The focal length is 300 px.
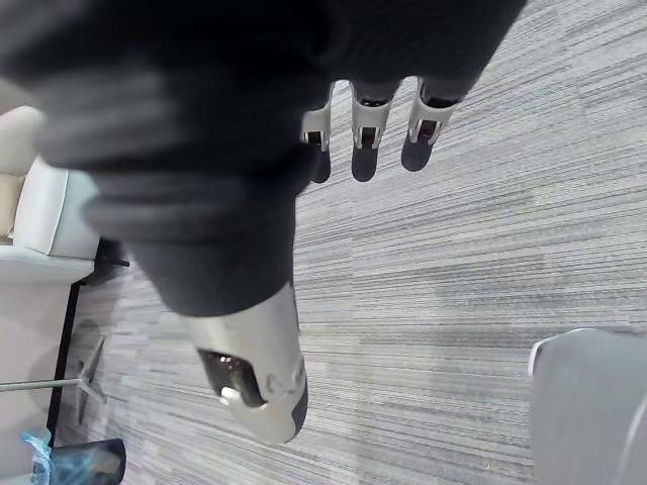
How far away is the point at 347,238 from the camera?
2.423ft

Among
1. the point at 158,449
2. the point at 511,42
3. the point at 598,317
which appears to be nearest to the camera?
the point at 598,317

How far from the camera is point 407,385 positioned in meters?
0.58

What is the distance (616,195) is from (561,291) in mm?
162

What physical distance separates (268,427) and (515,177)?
61.1 cm

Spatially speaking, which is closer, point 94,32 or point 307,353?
point 94,32

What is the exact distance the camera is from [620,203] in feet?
1.46

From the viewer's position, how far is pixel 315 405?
2.281 ft

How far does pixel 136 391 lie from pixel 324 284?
1.03 metres

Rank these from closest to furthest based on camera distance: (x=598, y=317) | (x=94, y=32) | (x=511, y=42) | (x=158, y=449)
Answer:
1. (x=94, y=32)
2. (x=598, y=317)
3. (x=511, y=42)
4. (x=158, y=449)

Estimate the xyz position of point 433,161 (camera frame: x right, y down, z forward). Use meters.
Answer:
(0.244, -0.189, 0.642)

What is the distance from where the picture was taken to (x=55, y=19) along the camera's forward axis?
39 mm

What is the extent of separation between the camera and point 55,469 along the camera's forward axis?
3.387 ft

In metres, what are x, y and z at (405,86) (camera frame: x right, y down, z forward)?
(0.211, -0.390, 0.727)

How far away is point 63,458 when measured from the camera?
1073 mm

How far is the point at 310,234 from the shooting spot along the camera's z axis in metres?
0.82

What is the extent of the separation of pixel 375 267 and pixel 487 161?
0.29 meters

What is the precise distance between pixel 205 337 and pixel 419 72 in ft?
0.24

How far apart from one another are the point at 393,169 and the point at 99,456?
148.4 centimetres

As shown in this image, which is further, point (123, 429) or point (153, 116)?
point (123, 429)

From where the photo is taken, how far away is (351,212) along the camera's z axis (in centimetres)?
74.9

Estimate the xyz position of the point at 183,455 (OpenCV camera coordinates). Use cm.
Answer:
(-42.2, 64.9, 96.7)

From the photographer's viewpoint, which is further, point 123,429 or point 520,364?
point 123,429
